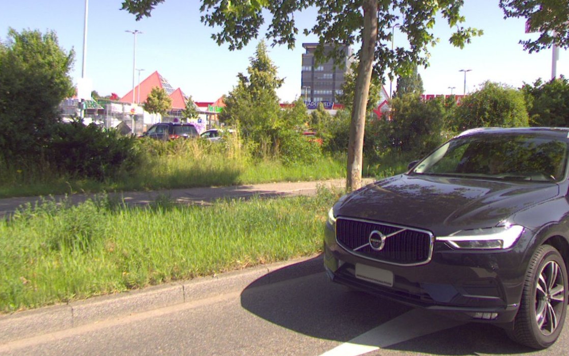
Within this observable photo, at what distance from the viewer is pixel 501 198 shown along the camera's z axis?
3.79 meters

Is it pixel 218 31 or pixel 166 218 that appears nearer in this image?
pixel 166 218

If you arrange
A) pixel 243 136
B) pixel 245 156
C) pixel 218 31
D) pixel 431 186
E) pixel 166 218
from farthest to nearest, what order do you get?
pixel 243 136 → pixel 245 156 → pixel 218 31 → pixel 166 218 → pixel 431 186

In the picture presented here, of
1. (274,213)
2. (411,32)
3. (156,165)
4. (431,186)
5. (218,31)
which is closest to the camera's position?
(431,186)

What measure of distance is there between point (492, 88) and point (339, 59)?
15961mm

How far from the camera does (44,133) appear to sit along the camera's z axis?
12.9 meters

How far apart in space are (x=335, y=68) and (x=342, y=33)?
85cm

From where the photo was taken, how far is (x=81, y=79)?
100 feet

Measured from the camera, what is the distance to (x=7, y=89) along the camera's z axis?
12043mm

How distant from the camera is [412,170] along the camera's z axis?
5598 mm

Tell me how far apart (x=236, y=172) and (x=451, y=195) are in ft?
37.6

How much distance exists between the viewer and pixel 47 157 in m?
12.9

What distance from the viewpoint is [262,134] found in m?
17.5

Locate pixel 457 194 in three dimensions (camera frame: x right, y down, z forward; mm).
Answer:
(1284, 115, 3809)

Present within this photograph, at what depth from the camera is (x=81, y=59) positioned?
100ft

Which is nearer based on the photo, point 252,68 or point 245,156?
point 245,156

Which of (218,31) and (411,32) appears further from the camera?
(411,32)

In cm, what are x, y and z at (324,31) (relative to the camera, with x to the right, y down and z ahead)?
(98, -349, 1233)

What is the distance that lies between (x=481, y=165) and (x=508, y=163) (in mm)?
294

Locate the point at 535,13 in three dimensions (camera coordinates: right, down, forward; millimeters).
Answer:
(8980, -5664, 17916)

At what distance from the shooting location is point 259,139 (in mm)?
17547

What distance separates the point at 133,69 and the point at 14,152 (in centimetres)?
4900

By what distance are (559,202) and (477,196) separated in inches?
28.2
